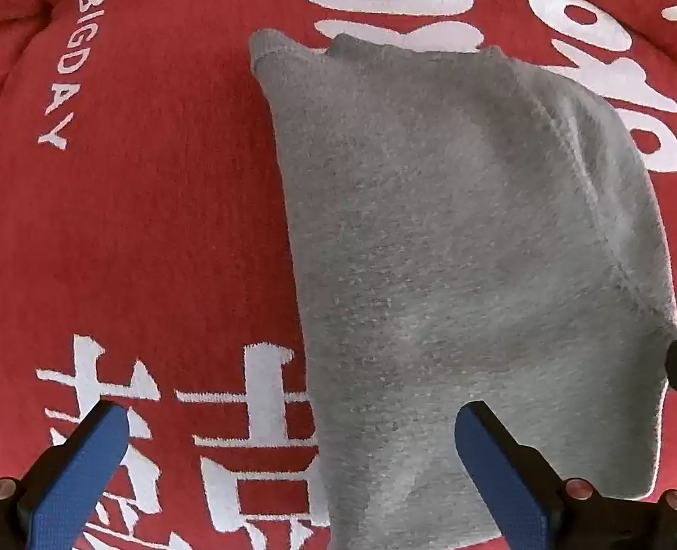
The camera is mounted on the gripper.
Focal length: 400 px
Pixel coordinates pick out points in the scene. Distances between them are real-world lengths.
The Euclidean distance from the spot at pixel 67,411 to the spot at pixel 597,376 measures 30 cm.
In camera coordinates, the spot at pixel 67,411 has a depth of 19 cm.
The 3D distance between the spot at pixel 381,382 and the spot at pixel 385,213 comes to 7 cm.
